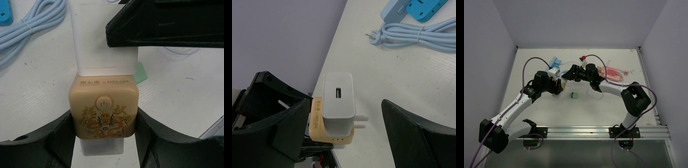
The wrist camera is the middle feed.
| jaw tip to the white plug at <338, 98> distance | 20 mm |
